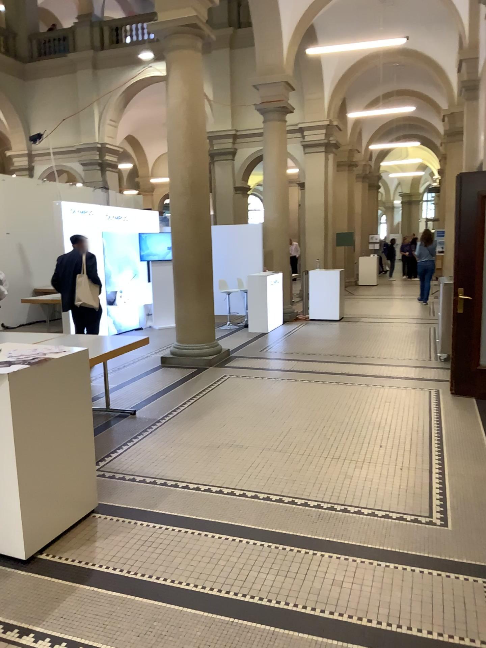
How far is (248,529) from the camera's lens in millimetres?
2988

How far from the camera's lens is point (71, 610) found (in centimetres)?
237

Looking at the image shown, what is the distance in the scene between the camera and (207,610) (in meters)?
2.35

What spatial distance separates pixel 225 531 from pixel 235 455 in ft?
3.48

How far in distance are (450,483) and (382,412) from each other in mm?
1356

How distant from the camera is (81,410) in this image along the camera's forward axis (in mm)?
3078

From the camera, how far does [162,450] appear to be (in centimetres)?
414

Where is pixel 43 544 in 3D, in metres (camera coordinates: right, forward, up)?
(-1.06, 2.85, -1.17)

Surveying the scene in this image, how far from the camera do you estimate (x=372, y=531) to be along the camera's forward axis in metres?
2.94

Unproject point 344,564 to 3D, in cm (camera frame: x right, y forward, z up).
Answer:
(49, 264, -119)

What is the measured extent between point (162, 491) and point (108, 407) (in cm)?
168

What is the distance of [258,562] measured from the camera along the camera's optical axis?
268 cm

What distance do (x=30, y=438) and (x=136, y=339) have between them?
2205 mm

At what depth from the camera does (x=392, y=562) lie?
8.69 ft

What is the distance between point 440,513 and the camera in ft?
10.2

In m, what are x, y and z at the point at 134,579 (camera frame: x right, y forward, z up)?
(-0.52, 2.56, -1.22)

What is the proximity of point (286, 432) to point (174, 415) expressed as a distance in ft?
3.62
